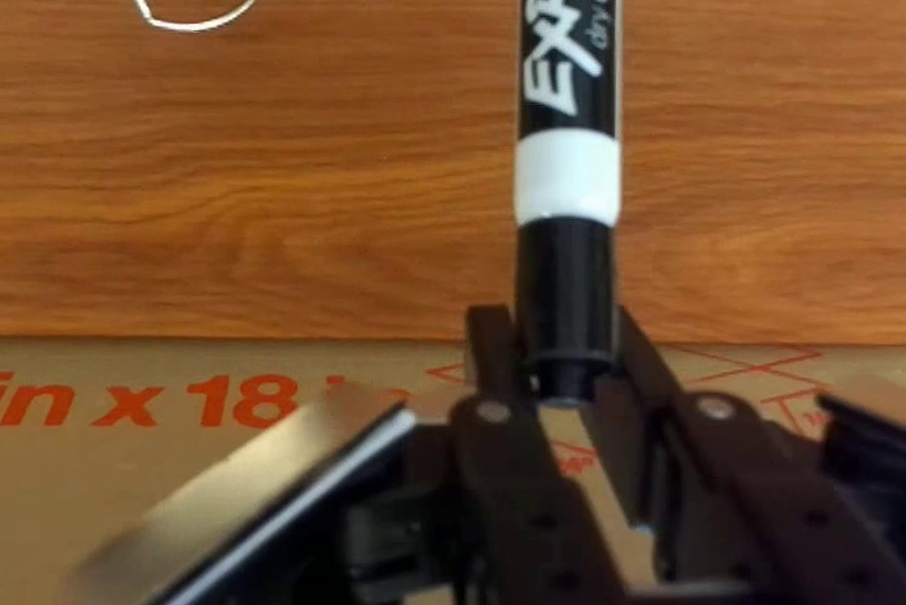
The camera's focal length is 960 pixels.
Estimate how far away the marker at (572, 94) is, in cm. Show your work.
Real size ≈ 1.7 cm
Endpoints: (520, 94), (618, 95)
Size in the image = √((618 - 520)² + (95 - 94)²) = 98 px
Depth = focal length × real size / size in the image = 960 × 1.7 / 98 = 16.7 cm
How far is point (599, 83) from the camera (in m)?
0.164
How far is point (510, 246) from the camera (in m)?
0.354
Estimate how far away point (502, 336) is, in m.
0.160
